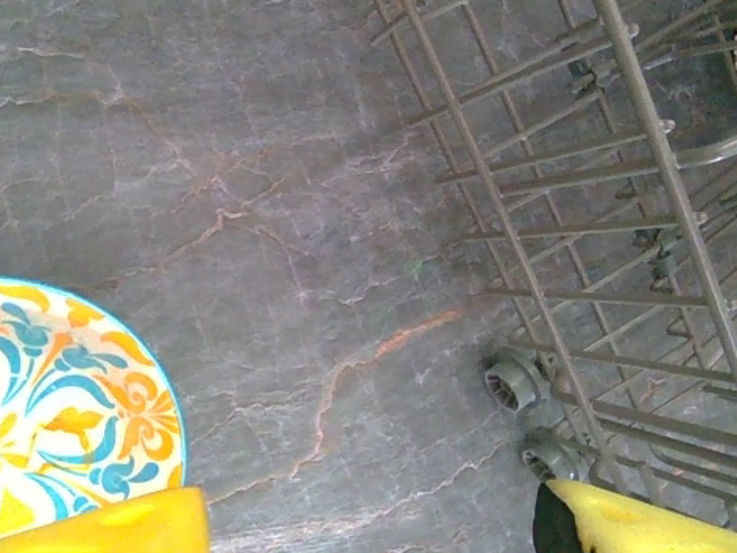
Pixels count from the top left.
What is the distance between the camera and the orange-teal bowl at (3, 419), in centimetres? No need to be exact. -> ~22 cm
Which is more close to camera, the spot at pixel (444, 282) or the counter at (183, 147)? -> the counter at (183, 147)
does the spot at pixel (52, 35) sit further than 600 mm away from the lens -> no
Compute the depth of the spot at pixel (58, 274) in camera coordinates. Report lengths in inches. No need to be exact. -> ~10 in
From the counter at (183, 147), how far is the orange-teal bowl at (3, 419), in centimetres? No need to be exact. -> ~13 cm
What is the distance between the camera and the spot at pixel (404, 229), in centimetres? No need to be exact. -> ~32 cm
